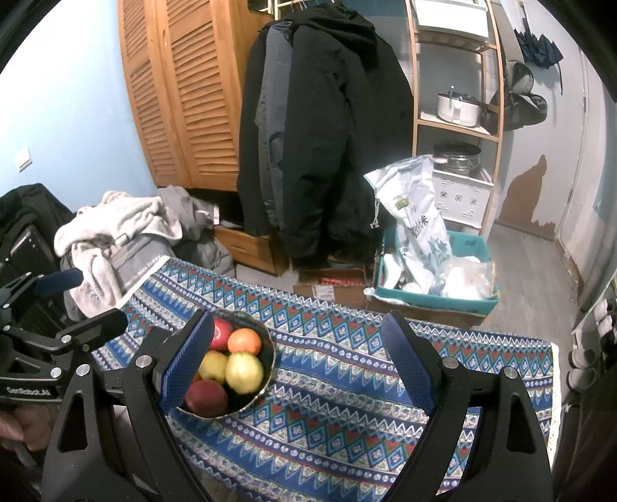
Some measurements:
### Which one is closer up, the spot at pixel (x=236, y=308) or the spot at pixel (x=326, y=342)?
spot at pixel (x=326, y=342)

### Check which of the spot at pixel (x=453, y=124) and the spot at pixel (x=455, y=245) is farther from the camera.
spot at pixel (x=455, y=245)

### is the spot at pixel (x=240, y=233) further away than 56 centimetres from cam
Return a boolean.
True

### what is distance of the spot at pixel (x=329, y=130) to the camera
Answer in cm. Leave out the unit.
52.1

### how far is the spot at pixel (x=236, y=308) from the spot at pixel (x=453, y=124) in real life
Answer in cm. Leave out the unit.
80.9

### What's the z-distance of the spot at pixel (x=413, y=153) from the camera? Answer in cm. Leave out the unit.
63.6

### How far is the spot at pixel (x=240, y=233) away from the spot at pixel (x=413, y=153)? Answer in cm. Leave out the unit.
76.2

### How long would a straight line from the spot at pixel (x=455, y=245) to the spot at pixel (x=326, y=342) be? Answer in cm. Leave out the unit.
54.5

